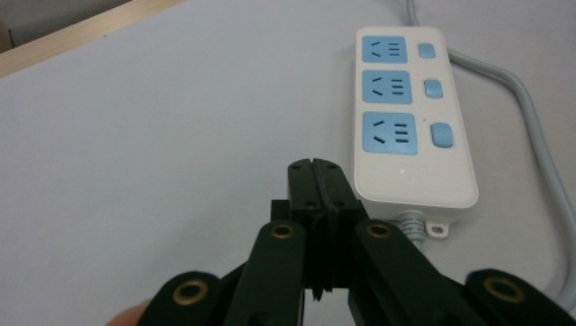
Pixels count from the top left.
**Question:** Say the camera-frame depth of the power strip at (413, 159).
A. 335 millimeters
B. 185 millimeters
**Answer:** B

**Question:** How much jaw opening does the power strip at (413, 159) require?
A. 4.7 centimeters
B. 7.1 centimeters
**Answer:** B

